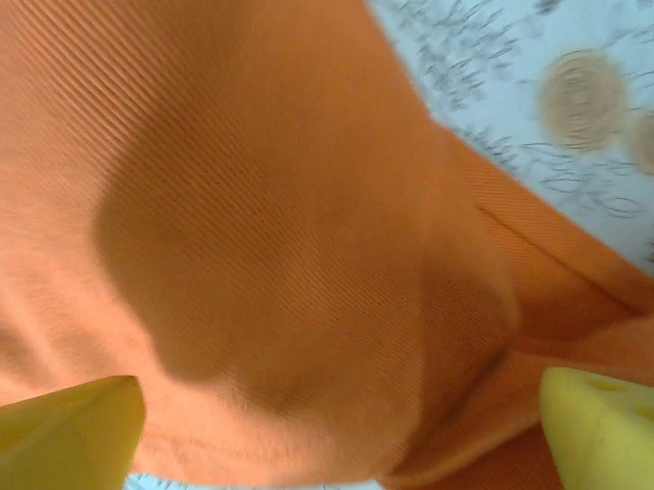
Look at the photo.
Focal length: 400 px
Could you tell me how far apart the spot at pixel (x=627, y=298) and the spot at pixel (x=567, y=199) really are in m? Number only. 0.047
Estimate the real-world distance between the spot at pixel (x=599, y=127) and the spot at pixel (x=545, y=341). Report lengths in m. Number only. 0.090
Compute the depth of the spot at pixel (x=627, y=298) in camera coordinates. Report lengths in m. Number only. 0.161
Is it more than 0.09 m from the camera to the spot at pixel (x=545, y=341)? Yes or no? Yes.
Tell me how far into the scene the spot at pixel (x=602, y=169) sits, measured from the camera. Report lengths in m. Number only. 0.164
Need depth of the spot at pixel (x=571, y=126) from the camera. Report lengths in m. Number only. 0.159
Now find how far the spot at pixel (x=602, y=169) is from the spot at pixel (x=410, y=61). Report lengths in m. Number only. 0.093
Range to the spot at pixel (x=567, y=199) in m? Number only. 0.163
